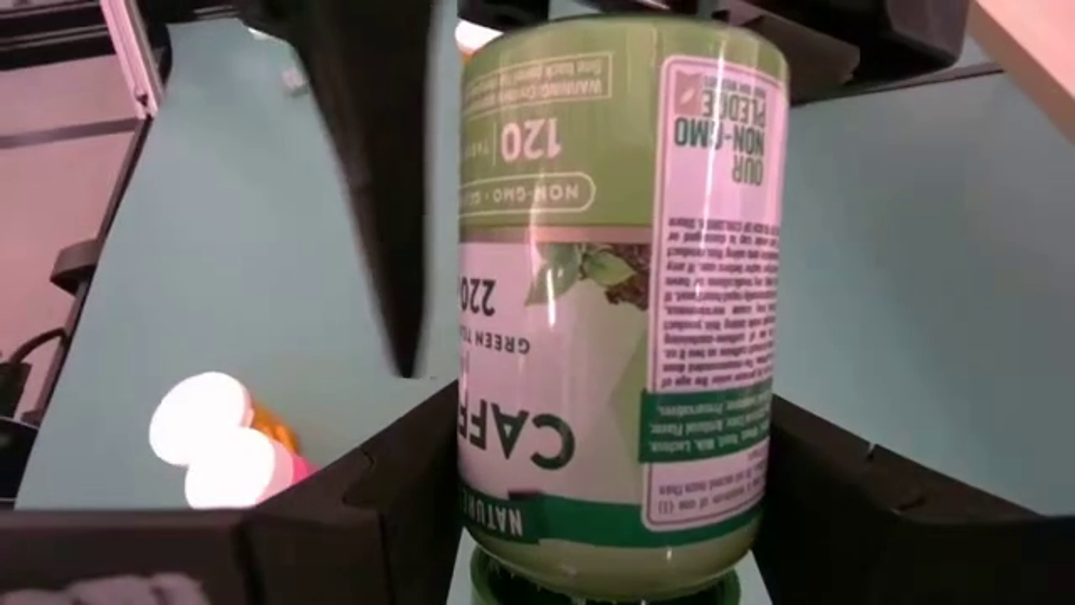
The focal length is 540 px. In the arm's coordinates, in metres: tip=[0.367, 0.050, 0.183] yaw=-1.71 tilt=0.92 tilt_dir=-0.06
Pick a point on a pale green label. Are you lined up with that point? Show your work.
Pale green label: pixel (613, 288)
Where the gripper would land if it went straight down: (592, 397)
Gap right in the image ≈ 0.004 m
Gap up in the image ≈ -0.005 m (measured in the arm's xy plane; from this camera angle, the point appears above the landing spot)
Image right, in the arm's axes = (cos(yaw), sin(yaw)) = (cos(-1.71), sin(-1.71)) = (-0.139, -0.990)
Image up, in the arm's axes = (-sin(yaw), cos(yaw)) = (0.990, -0.139)
Move = gap right × image right + gap up × image up = 0.004 × (-0.139, -0.990) + (-0.005) × (0.990, -0.139) = (-0.006, -0.003) m
Goal = tip + move = (0.367, 0.050) + (-0.006, -0.003) = (0.361, 0.047) m
Length of the move = √((-0.006)² + (-0.003)²) = 0.007 m
Lined up (within 0.02 m)? 0.007 < 0.02, so yes
